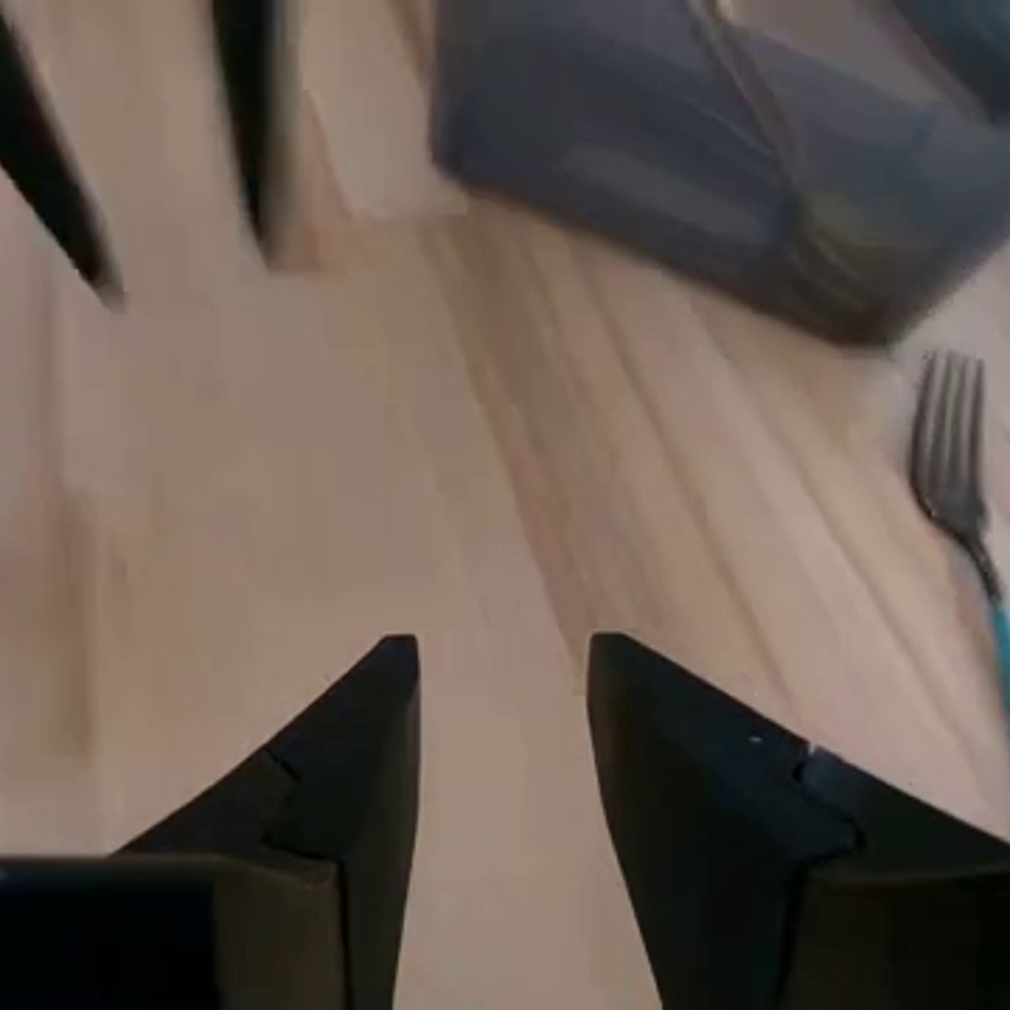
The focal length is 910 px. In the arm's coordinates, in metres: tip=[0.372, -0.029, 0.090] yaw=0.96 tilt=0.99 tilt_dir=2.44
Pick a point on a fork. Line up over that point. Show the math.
Fork: at (952, 396)
Going straight down, the gripper lands at: (420, 873)
Offset right in the image: about 0.166 m
Offset up in the image: about 0.147 m
Image right, in the arm's axes = (cos(yaw), sin(yaw)) = (cos(0.96), sin(0.96)) = (0.574, 0.819)
Image up, in the arm's axes = (-sin(yaw), cos(yaw)) = (-0.819, 0.574)
Move = offset right * image right + offset up * image up = 0.166 * (0.574, 0.819) + 0.147 * (-0.819, 0.574) = (-0.025, 0.220) m
Target = tip + move = (0.372, -0.029) + (-0.025, 0.220) = (0.347, 0.191) m
Length of the move = sqrt((-0.025)^2 + 0.220^2) = 0.221 m
Already lined up (within 0.02 m)? 0.221 >= 0.02, so no
